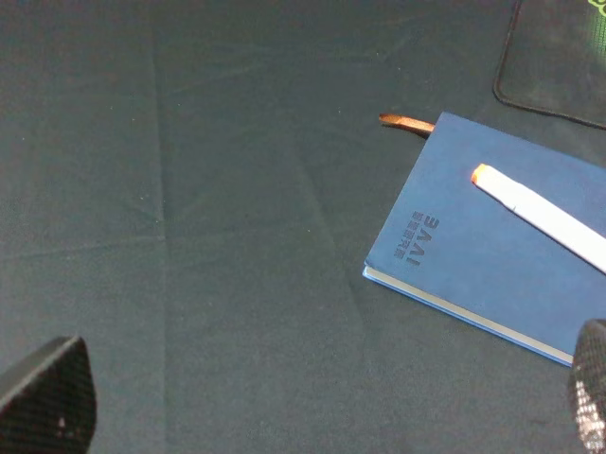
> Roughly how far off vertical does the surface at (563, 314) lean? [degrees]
approximately 85°
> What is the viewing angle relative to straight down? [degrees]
approximately 32°
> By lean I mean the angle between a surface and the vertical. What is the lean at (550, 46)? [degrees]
approximately 90°
